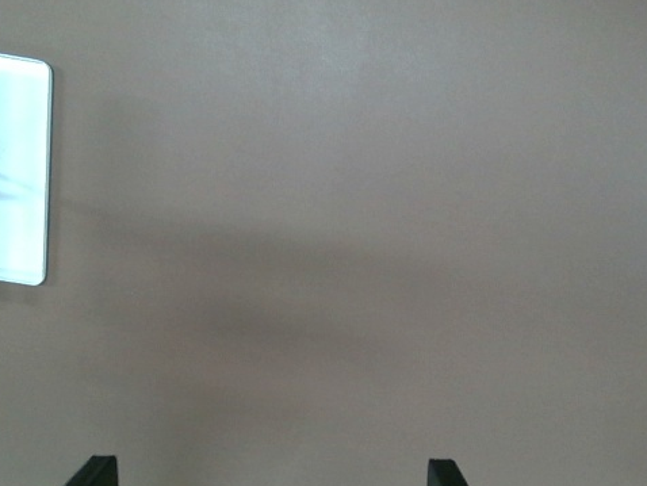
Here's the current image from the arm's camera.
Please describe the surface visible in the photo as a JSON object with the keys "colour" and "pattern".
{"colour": "greyish brown", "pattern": "plain"}

Give the depth of the spot at x=275, y=140 relative to the camera. [mm] Number only.
560

Camera distance of the point at pixel x=2, y=165? [mm] Number only.
550

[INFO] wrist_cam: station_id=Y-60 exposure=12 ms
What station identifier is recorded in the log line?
The recorded station identifier is Y-60.

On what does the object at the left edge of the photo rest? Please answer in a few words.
On a plain, greyish-brown surface.

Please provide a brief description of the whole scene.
The photo shows a mostly bare, greyish-brown surface with soft, blurred shadows across it. A pale, glossy object with rounded corners is partly visible at the left edge. Two dark gripper tips appear at the bottom edge.

Say the depth of the spot at x=429, y=213. [mm] Number only.
583

depth of the spot at x=98, y=444
[mm] Number only.
632

